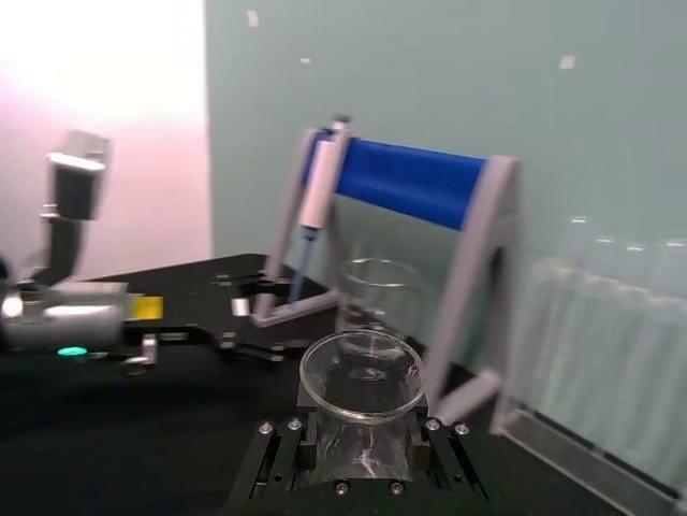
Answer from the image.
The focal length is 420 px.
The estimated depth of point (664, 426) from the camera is 15.0in.
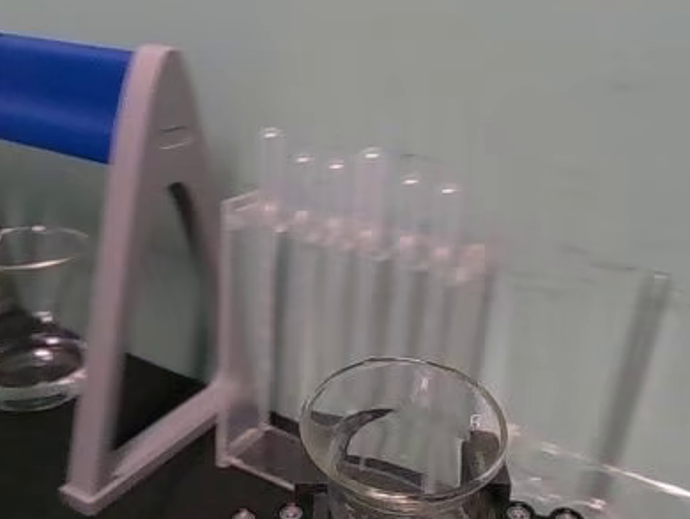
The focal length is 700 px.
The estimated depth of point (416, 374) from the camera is 6.6in.
